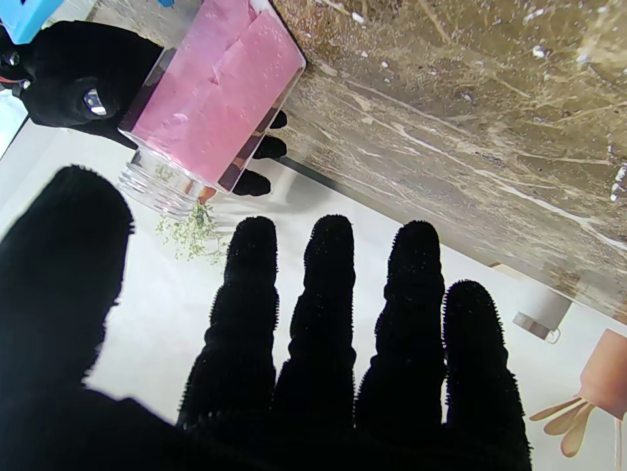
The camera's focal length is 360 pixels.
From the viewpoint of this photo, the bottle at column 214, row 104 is 0.203 meters away.
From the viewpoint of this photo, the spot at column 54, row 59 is 0.228 meters away.
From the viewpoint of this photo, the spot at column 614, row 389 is 0.514 meters away.
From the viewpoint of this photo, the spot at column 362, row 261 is 0.637 meters away.
